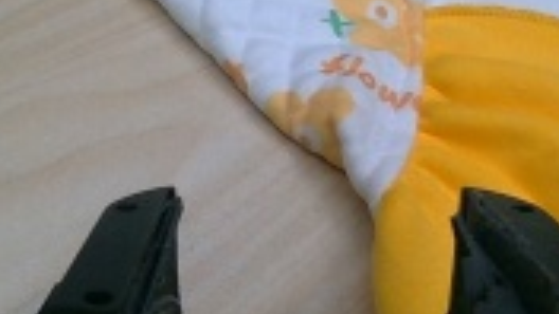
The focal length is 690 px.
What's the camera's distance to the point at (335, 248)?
143 millimeters.
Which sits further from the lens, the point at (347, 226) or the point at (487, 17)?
The point at (487, 17).
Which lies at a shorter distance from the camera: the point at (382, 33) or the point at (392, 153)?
The point at (392, 153).
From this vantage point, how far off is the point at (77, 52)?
165 millimeters.
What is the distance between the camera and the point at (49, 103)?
156 millimeters.
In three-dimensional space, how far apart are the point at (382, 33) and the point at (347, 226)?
50 millimeters.
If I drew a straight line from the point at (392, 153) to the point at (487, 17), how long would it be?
57 millimeters.
